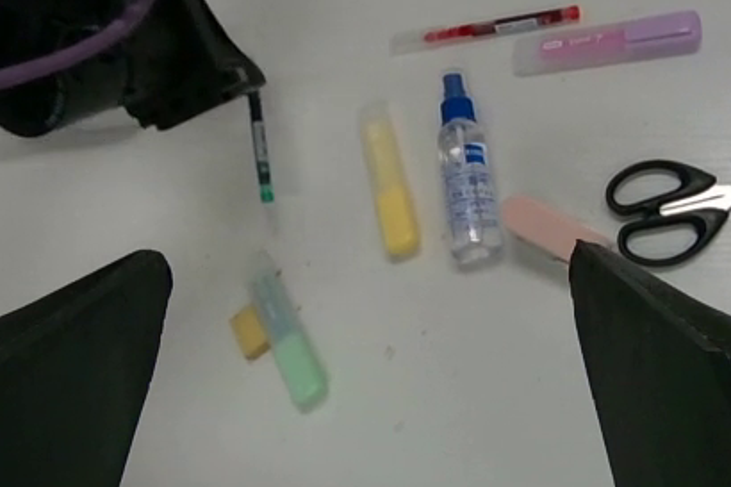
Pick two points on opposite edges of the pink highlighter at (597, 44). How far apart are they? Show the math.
Real span ~ 12.0 cm
Edge pixels: (514, 57), (701, 30)
Apparent span = sqrt((701 - 514)**2 + (57 - 30)**2) = 189 px
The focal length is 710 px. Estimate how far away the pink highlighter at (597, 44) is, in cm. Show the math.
Depth = focal length * real span / apparent span = 710 * 12.0 / 189 = 45.1 cm
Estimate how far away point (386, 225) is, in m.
0.471
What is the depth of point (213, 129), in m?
0.590
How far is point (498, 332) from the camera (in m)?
0.429
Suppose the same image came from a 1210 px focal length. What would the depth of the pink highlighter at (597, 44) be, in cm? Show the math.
Depth = focal length * real span / apparent span = 1210 * 12.0 / 189 = 76.8 cm
